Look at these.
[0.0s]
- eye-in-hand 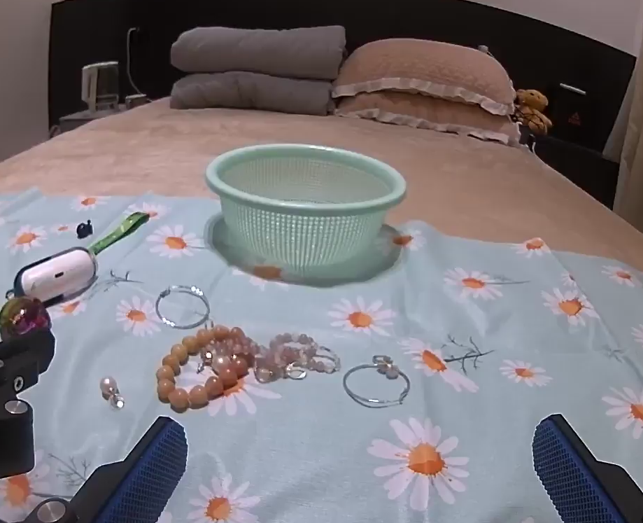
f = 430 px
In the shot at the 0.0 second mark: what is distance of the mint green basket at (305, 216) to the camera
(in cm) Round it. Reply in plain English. Relative to the camera, the mint green basket at (305, 216) sits at a depth of 37 cm.
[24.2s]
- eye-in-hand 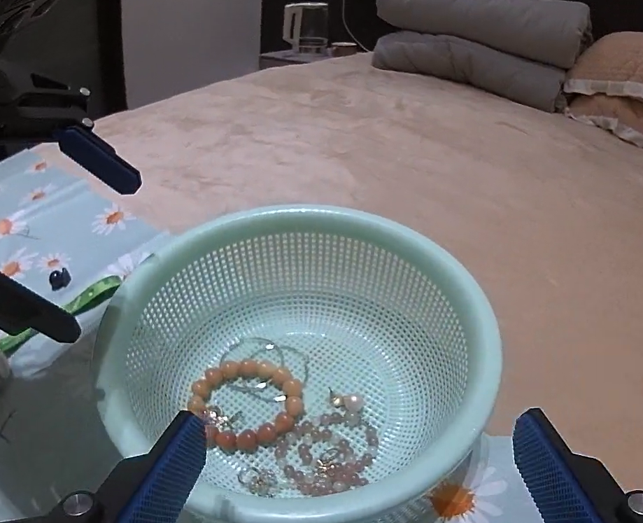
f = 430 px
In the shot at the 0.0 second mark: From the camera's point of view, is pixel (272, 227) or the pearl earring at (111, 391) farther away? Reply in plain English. Between pixel (272, 227) and the pearl earring at (111, 391), the one that lies farther from the camera is pixel (272, 227).
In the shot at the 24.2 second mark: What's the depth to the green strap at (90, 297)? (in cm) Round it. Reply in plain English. The green strap at (90, 297) appears at a camera distance of 32 cm.
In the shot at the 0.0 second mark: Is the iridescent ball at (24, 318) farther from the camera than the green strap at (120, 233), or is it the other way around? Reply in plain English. Given the iridescent ball at (24, 318) and the green strap at (120, 233), the farther one from the lens is the green strap.
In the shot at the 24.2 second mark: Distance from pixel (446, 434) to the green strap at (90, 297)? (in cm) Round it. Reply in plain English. The green strap at (90, 297) and pixel (446, 434) are 29 cm apart.
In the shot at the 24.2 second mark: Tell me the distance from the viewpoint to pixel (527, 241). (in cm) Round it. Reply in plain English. Pixel (527, 241) lies at roughly 42 cm from the camera.
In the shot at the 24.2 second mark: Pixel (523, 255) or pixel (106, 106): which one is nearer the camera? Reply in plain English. Comparing how far pixel (523, 255) and pixel (106, 106) are from the camera, the nearer is pixel (523, 255).
